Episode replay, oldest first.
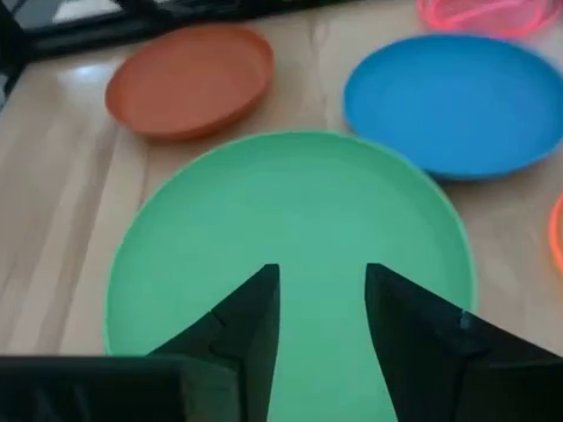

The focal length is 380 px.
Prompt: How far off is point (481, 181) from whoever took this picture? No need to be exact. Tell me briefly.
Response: Depth: 0.32 metres.

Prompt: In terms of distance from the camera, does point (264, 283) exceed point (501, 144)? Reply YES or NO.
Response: NO

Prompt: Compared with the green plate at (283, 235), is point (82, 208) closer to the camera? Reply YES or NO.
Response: NO

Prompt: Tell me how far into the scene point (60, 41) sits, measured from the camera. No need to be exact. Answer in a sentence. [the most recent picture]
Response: I'd say 0.56 metres.

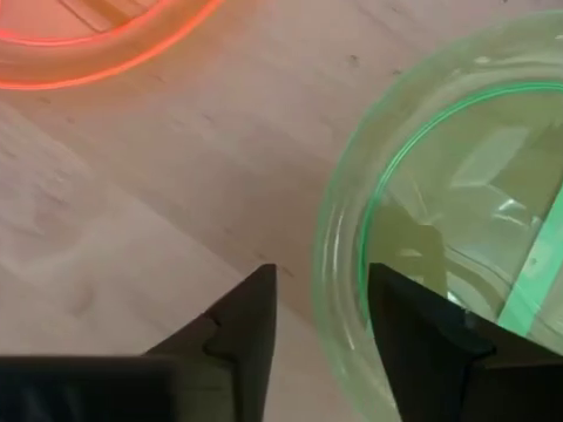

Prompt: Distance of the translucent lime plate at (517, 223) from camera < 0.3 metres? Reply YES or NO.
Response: YES

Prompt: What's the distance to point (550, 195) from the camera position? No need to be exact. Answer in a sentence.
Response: It's roughly 0.13 metres from the lens.

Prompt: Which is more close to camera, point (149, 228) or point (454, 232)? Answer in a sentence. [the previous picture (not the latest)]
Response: I'd say point (454, 232).

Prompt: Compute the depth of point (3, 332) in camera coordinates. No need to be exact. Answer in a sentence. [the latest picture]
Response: The depth is 0.13 metres.

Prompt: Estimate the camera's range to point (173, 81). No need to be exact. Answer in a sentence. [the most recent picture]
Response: That's 0.13 metres.

